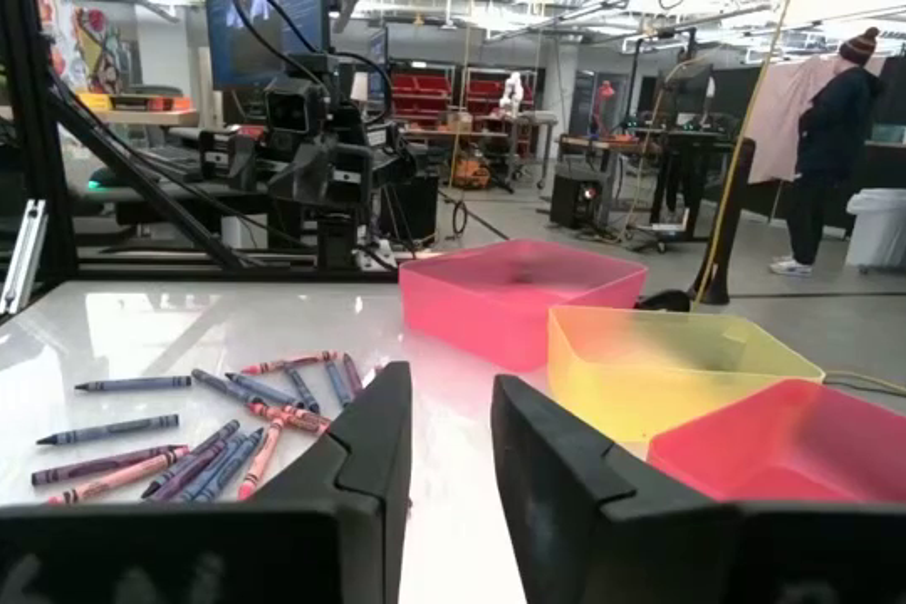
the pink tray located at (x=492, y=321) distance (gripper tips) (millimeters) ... 428
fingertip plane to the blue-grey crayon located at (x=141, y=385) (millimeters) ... 296
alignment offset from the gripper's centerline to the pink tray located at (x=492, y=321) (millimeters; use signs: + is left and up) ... [-78, -146]
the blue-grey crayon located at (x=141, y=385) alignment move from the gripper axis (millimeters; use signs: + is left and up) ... [225, -163]
